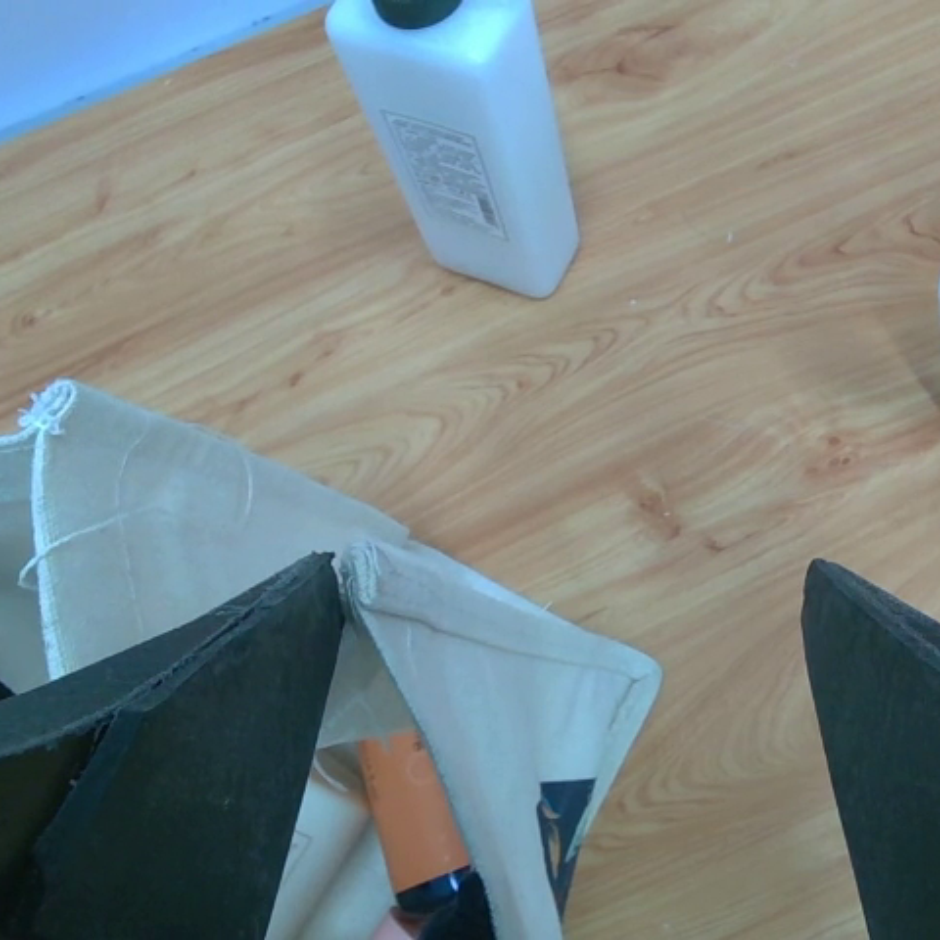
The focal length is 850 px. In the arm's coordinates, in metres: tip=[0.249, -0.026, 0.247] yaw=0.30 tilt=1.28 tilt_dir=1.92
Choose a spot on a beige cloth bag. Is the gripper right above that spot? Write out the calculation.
Beige cloth bag: pixel (96, 469)
Spot straight below the gripper: (657, 726)
Error right in the picture ≈ -0.080 m
Error up in the picture ≈ 0.016 m
Picture right, in the arm's axes = (cos(yaw), sin(yaw)) = (cos(0.30), sin(0.30)) = (0.955, 0.296)
Picture up, in the arm's axes = (-sin(yaw), cos(yaw)) = (-0.296, 0.955)
Move = error right × picture right + error up × picture up = -0.080 × (0.955, 0.296) + 0.016 × (-0.296, 0.955) = (-0.081, -0.008) m
Target = tip + move = (0.249, -0.026) + (-0.081, -0.008) = (0.168, -0.034) m
Distance to move = √((-0.081)² + (-0.008)²) = 0.081 m
Lined up (within 0.02 m)? 0.081 ≥ 0.02, so no
